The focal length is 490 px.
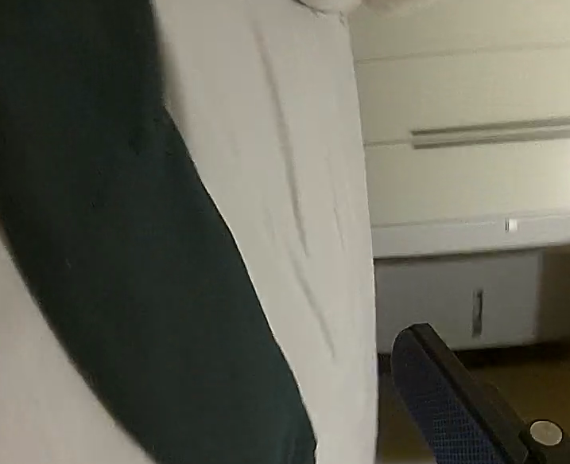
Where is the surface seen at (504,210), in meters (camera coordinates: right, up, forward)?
(1.064, 0.085, 2.217)

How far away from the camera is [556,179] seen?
6.921ft

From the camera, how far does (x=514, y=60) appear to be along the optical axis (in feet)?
6.97

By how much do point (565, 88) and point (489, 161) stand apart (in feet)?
1.79

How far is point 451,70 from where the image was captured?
224.6 cm

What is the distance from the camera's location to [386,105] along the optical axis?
237.7 centimetres

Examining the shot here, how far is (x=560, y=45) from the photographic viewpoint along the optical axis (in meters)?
2.03

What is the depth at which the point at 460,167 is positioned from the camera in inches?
89.58

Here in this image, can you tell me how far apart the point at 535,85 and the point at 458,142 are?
49.3 centimetres

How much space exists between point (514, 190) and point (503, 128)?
0.29 meters

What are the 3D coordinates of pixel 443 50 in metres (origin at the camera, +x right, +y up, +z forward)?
(0.812, 0.866, 2.247)

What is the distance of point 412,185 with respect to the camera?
2.37 m

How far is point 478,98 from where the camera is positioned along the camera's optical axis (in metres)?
2.21

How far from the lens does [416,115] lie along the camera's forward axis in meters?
2.33

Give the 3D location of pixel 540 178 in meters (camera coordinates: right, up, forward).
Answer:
(1.239, 0.227, 2.135)
